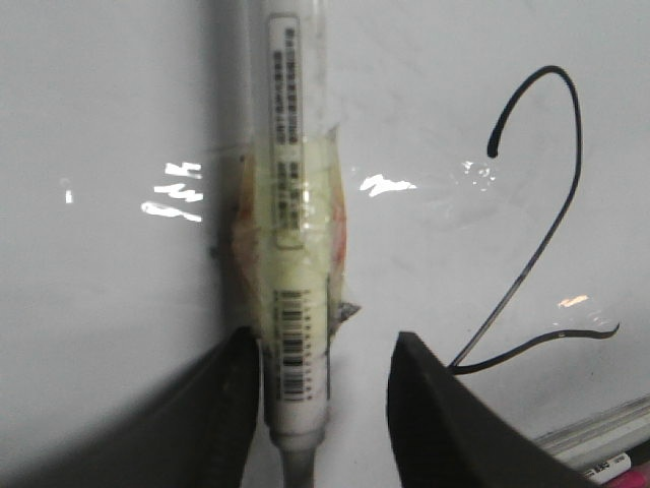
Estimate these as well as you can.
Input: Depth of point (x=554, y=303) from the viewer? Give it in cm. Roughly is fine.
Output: 17
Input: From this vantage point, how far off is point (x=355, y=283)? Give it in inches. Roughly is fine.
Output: 5
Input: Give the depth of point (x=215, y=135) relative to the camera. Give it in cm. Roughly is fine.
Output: 11
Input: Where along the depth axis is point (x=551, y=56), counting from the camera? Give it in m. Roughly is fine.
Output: 0.15
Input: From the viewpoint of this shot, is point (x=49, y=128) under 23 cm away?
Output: yep
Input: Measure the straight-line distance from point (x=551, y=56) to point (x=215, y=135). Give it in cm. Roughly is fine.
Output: 11
